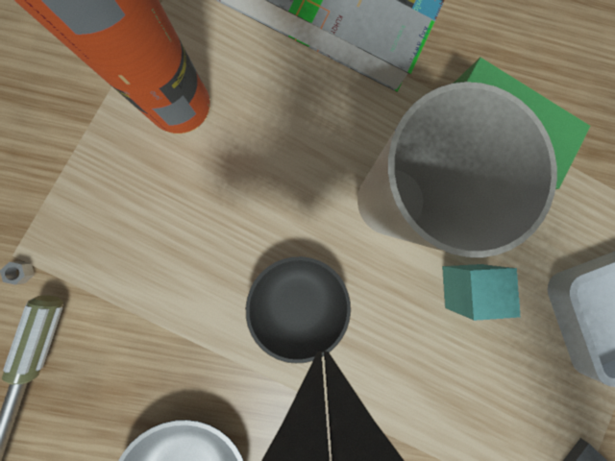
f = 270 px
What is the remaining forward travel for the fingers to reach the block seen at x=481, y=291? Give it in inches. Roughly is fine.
3 inches or so.

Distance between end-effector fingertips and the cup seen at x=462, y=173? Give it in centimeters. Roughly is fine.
I estimate 16 centimeters.

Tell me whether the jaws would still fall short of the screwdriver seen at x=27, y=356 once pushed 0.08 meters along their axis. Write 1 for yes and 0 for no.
0

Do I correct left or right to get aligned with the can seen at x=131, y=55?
Easy: left.

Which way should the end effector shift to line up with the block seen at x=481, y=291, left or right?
Right, as far as I can tell.

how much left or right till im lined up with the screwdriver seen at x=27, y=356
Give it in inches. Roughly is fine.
About 8 inches to the left, I think.

